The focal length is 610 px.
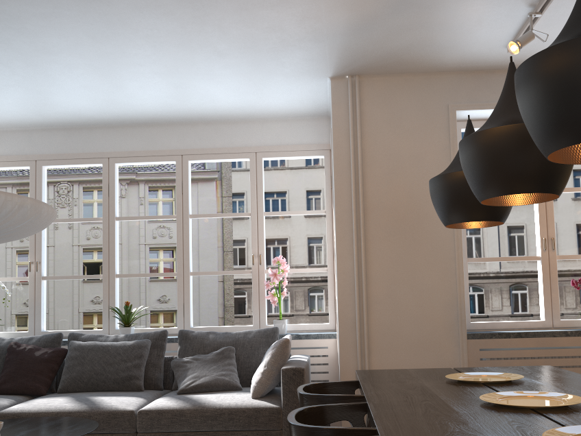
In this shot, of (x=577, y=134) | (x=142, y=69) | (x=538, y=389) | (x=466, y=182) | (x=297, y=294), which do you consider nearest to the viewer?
(x=577, y=134)

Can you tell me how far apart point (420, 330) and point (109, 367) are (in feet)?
7.81

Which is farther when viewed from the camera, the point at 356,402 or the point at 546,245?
the point at 546,245

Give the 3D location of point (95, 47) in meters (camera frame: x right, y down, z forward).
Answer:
(-1.29, -1.12, 4.13)

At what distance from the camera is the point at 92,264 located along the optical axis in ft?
204

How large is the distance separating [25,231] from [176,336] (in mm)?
2138

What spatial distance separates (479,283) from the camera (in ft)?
163

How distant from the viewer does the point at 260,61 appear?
440cm

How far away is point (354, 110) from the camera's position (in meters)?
4.68

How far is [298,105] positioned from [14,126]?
2682mm

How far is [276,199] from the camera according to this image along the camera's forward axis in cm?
6124

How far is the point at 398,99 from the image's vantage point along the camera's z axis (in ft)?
15.3

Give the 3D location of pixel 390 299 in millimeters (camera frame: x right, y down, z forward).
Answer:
(742, 609, 4457)

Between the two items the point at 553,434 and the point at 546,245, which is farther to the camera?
the point at 546,245

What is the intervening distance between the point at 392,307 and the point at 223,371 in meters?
1.36

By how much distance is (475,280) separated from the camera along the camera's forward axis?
50002 mm

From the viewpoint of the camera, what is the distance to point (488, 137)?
2090 mm

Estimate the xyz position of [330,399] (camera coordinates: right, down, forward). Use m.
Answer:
(0.17, 0.76, 2.51)

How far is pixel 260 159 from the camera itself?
18.5ft

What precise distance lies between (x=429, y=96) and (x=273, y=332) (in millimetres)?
2212

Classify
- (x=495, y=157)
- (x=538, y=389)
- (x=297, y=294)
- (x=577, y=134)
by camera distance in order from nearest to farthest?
(x=577, y=134)
(x=495, y=157)
(x=538, y=389)
(x=297, y=294)

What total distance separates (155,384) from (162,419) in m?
0.85

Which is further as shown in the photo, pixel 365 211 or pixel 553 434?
pixel 365 211
